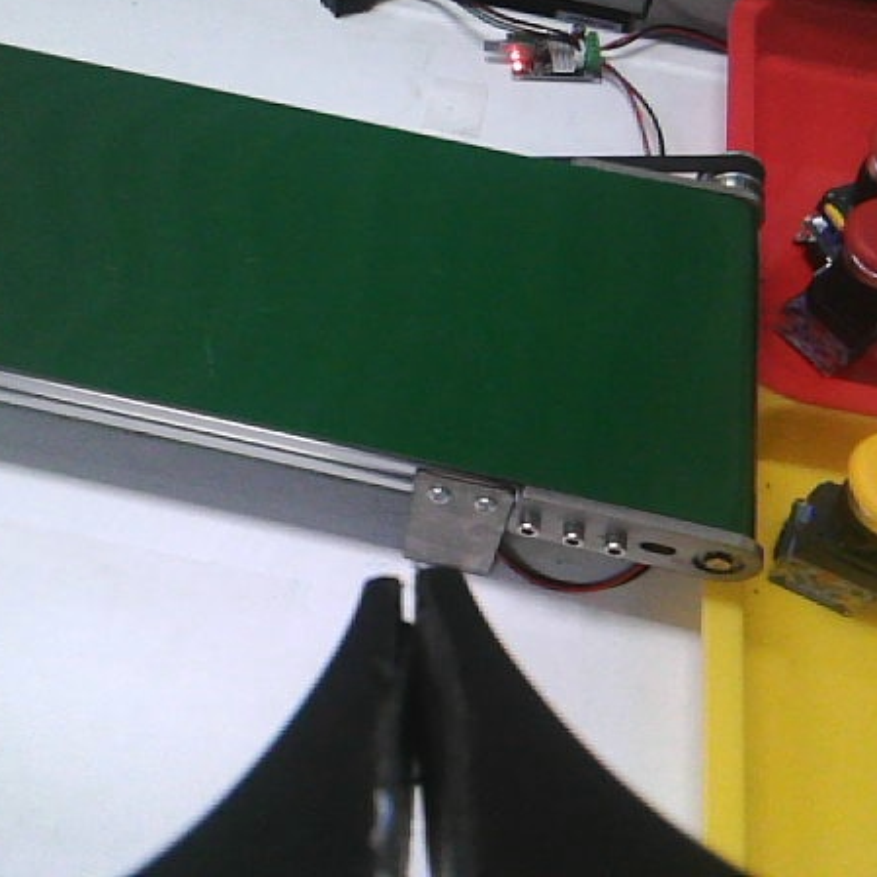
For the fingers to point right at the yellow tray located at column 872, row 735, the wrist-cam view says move down.
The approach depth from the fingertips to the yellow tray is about 18.0cm.
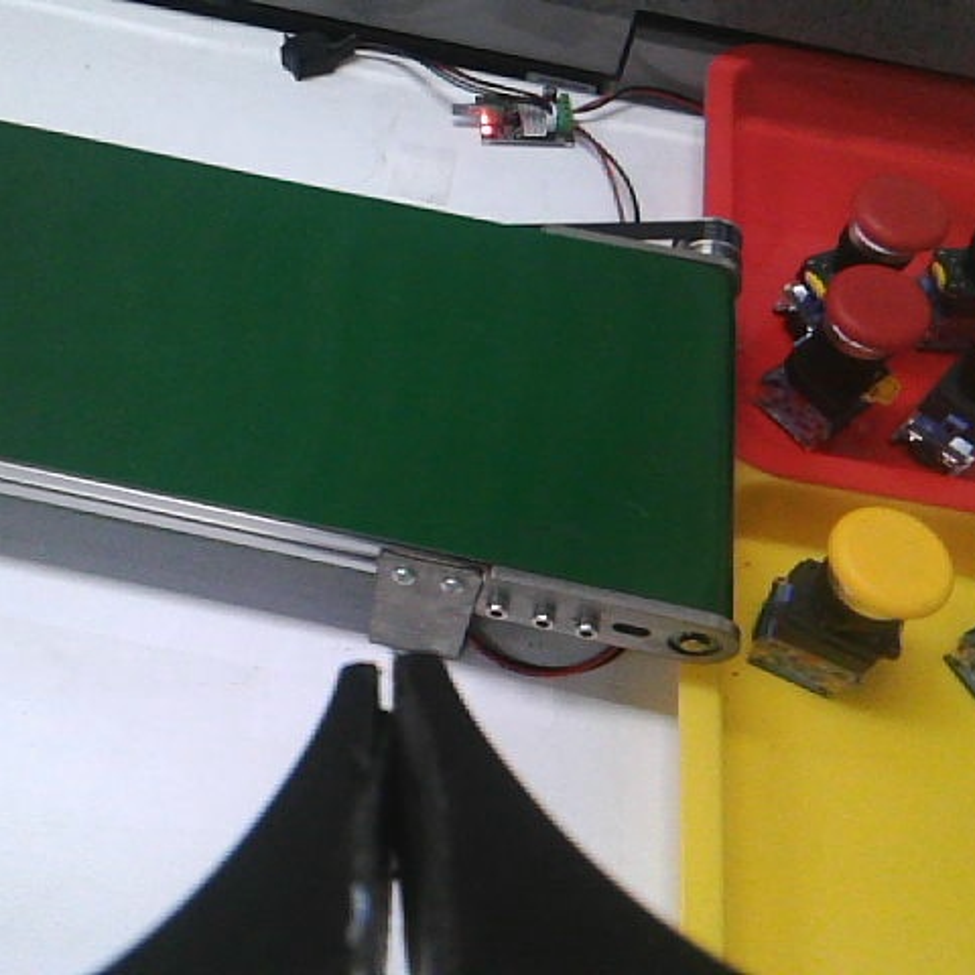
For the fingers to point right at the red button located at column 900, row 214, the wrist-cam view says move up.
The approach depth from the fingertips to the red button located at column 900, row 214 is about 30.5cm.
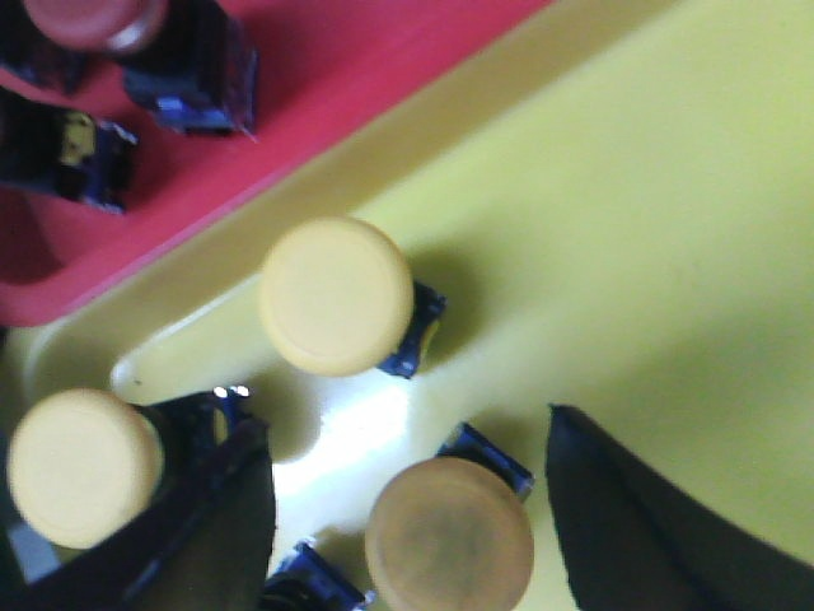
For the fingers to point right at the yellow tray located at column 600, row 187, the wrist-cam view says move up.
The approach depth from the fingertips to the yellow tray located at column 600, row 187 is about 11.8cm.
